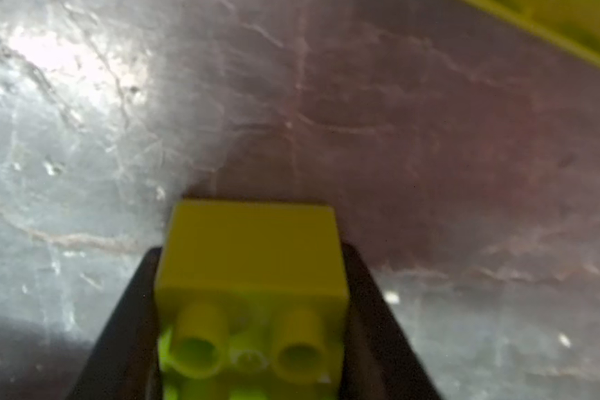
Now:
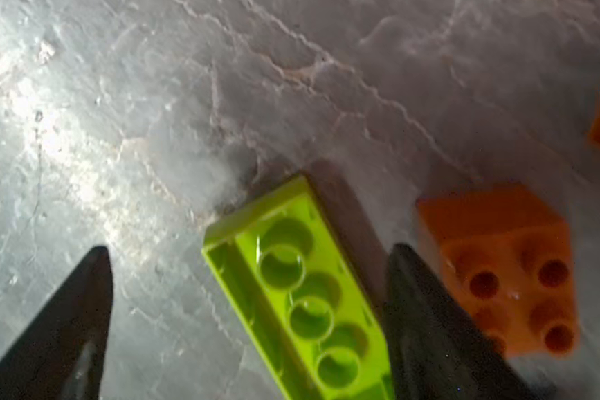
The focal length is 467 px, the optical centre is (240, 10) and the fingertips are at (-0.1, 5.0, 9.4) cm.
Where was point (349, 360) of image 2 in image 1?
out of view
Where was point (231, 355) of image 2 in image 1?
[512, 106]
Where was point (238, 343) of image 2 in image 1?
[513, 82]
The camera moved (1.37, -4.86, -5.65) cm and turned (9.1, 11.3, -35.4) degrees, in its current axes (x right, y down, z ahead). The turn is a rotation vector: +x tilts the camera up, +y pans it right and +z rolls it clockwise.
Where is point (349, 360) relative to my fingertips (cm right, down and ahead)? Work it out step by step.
Match in image 1: out of view, so can't triangulate
Estimated depth ≈ 13.2 cm
Right of the camera ≈ 3.1 cm
Down from the camera ≈ 9.3 cm
Offset = (right, down, depth) - fingertips = (3.1, 9.3, 13.2) - (-0.1, 5.0, 9.4) = (3.2, 4.3, 3.8) cm
Would closing now pinch that exact spot? no
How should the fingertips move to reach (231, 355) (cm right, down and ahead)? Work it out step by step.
Match in image 1: (512, 106)
Lens distortion: small, but non-square pixels can throw off triangulation
Estimated depth ≈ 14.1 cm
Right of the camera ≈ -0.3 cm
Down from the camera ≈ 9.8 cm
Offset = (right, down, depth) - fingertips = (-0.3, 9.8, 14.1) - (-0.1, 5.0, 9.4) = (-0.2, 4.8, 4.7) cm
Would closing now pinch that exact spot? no
